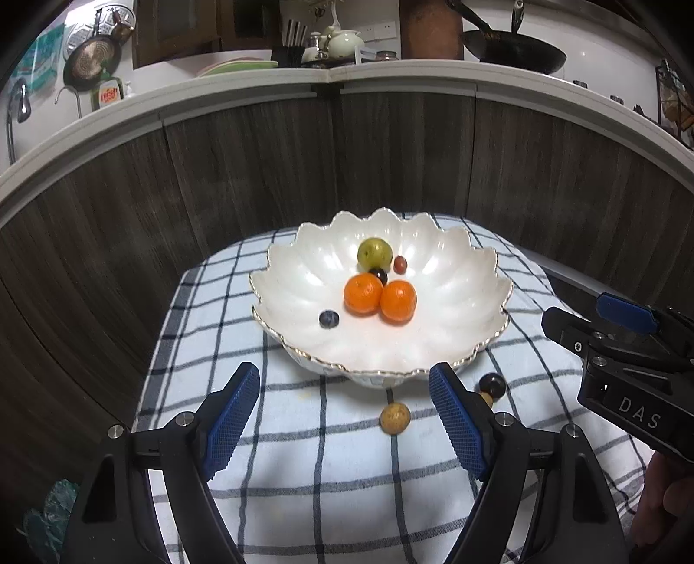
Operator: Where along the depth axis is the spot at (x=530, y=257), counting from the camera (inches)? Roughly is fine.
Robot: Roughly 19 in from the viewpoint.
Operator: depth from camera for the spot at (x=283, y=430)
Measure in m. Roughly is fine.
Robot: The camera is 0.21 m from the spot at (x=283, y=430).
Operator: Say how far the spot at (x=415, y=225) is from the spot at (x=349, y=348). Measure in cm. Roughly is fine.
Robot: Straight line: 21 cm.
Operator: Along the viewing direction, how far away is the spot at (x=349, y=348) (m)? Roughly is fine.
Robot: Depth: 0.27 m.
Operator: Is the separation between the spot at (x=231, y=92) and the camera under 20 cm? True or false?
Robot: false
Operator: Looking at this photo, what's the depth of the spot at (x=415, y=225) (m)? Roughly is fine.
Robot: I'd say 0.37 m.
